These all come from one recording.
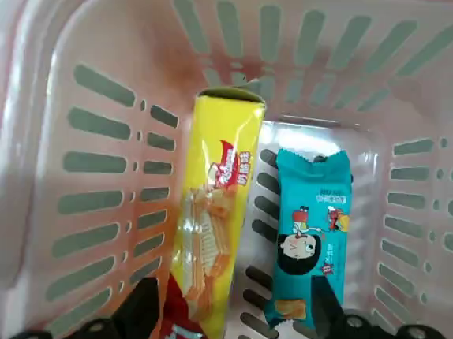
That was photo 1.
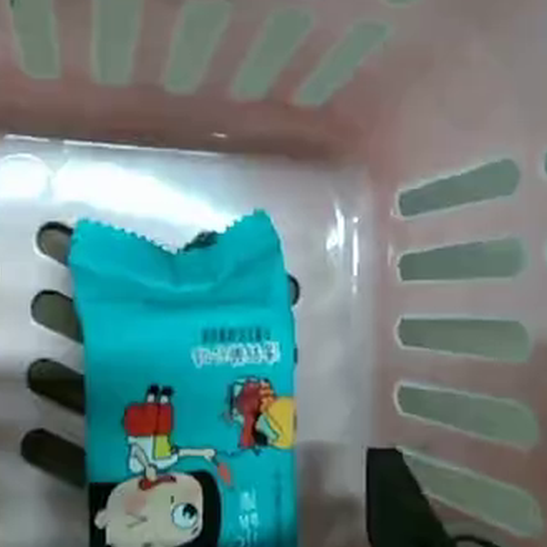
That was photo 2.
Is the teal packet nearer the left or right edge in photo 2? Left
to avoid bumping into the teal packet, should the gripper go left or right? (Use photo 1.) Left
